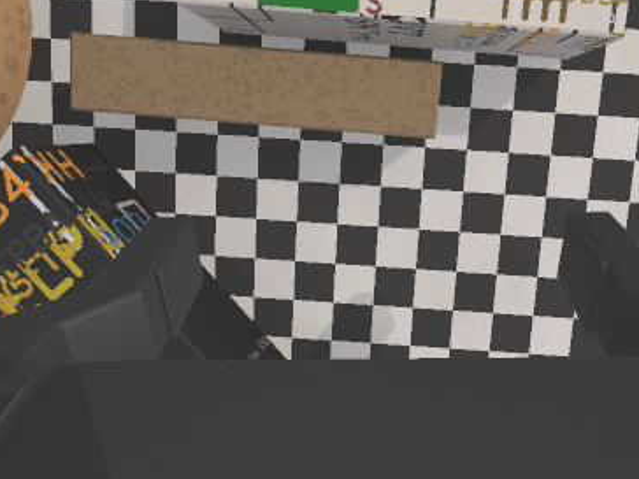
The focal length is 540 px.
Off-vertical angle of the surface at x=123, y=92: 90°
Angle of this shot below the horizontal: 76°
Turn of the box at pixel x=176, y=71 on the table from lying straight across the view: 4°
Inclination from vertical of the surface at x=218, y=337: 0°
